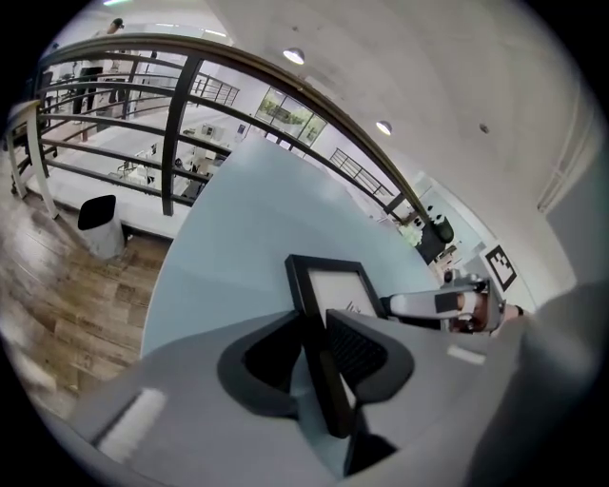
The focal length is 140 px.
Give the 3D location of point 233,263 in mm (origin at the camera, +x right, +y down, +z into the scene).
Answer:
(-57, 19, 105)

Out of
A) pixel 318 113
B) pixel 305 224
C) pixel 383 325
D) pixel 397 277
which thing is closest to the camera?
pixel 383 325

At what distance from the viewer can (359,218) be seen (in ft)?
1.31

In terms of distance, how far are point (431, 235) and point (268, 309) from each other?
162.4 centimetres

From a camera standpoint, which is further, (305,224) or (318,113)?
(318,113)

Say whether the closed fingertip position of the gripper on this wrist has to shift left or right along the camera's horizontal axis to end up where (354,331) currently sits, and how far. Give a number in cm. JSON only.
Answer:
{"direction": "right", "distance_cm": 2.0}

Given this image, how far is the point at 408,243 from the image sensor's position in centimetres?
75.2

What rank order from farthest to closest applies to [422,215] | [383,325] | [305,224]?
[422,215], [305,224], [383,325]

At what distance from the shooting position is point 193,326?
0.06m

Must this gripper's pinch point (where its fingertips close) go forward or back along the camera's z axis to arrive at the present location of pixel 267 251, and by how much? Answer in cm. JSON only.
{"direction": "forward", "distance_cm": 2.3}

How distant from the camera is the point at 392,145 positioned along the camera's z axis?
11.545 ft

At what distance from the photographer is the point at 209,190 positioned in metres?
0.14

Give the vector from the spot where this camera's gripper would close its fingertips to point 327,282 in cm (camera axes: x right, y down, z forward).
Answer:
(1.3, -1.2, 2.8)

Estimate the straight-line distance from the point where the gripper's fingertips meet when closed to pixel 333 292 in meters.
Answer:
0.03

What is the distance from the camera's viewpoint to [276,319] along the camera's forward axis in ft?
0.31

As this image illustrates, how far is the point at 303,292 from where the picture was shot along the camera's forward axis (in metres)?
0.12

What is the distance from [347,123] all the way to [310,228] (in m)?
0.60

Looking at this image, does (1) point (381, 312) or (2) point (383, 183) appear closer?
(1) point (381, 312)

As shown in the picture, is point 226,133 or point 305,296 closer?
point 305,296

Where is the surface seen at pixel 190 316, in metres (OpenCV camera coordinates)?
(-0.069, 0.045, 0.065)

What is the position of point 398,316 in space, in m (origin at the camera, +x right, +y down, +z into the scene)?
(0.095, 0.079, 0.123)

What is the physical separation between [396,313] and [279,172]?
1.006 feet

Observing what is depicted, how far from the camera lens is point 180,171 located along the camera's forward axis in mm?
510

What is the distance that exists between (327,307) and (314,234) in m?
0.11

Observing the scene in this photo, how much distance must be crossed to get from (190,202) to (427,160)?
478.0 centimetres

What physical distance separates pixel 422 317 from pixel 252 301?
15.9 cm

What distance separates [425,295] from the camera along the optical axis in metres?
0.11
